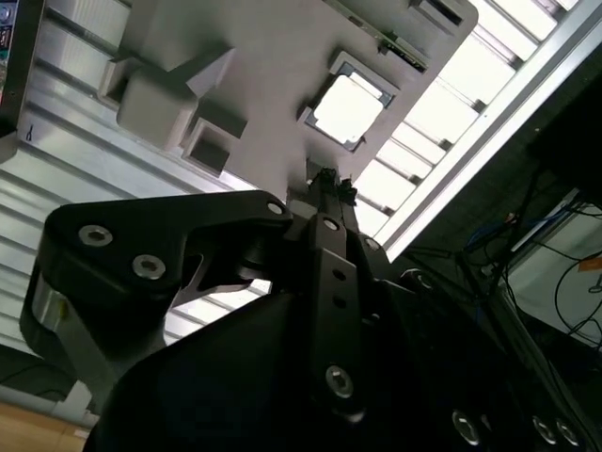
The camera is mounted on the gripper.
The spot at pixel [240, 201] is at a depth of 11.1 cm.
The direct distance between the spot at pixel [478, 429] and the spot at pixel [70, 433] works out to 101.0 cm.
Measured from the camera, the farther of the spot at pixel [70, 433] and the spot at pixel [500, 67] is the spot at pixel [70, 433].
